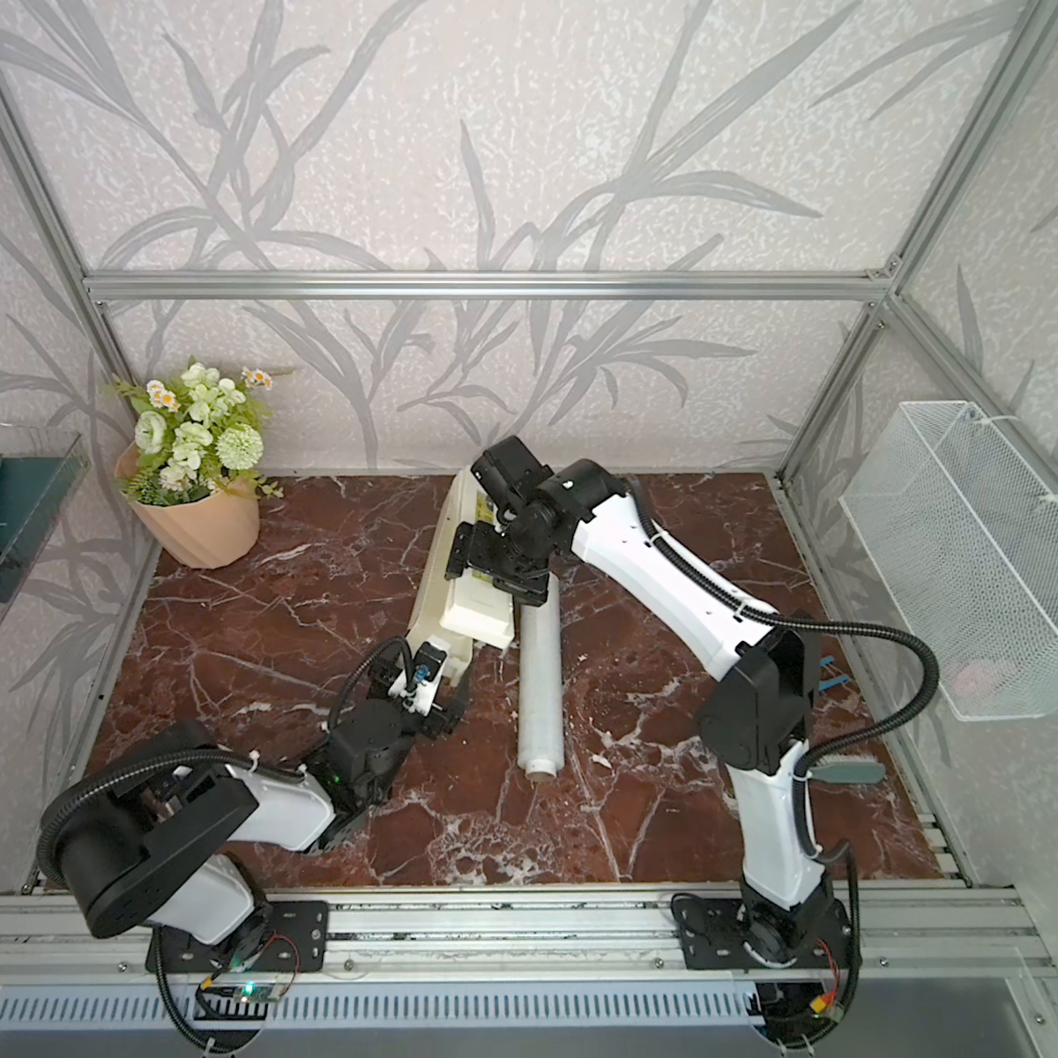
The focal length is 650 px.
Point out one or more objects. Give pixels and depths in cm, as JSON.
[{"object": "pink object in basket", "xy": [972, 684], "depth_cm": 73.1}, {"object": "green cloth in tray", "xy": [18, 494], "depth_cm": 77.1}, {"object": "aluminium base rail", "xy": [19, 938], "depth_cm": 76.3}, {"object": "potted white flower plant", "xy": [189, 464], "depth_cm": 88.1}]
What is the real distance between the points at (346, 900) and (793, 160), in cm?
110.4
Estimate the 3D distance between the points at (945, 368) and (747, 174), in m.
0.364
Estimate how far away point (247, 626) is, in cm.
102.2
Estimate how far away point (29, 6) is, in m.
0.724
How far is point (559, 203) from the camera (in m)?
0.897
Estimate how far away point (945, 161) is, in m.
0.846
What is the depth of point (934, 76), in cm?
77.9
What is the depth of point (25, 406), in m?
0.868
